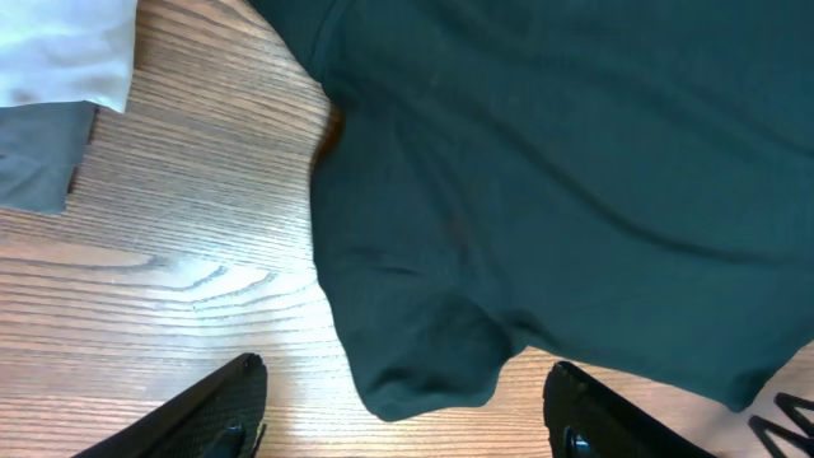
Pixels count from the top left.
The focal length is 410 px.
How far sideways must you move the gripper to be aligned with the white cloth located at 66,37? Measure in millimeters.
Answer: left by 131
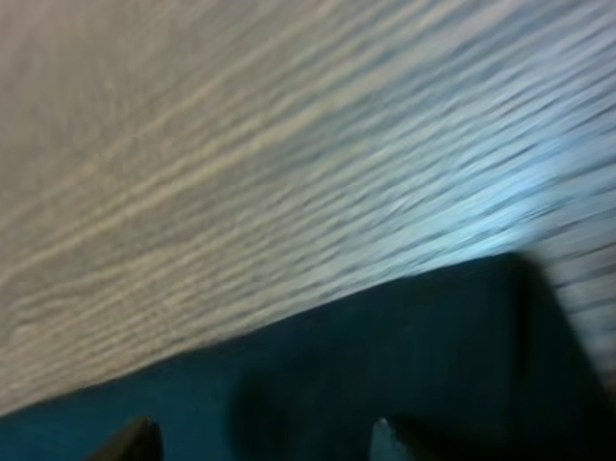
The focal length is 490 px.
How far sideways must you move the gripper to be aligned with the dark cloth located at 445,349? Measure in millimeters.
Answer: right by 38
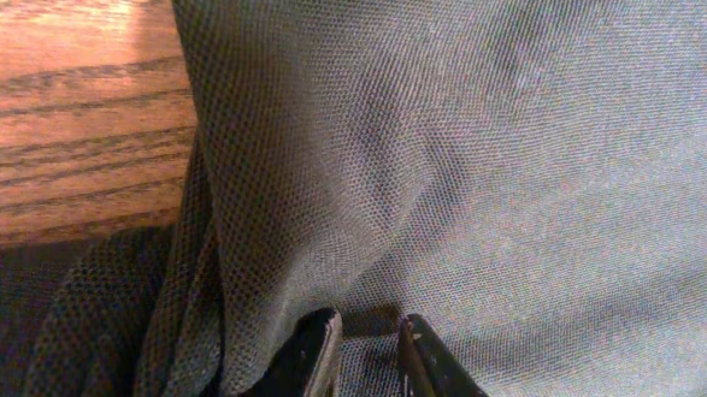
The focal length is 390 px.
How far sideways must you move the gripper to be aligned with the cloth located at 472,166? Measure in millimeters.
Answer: right by 26
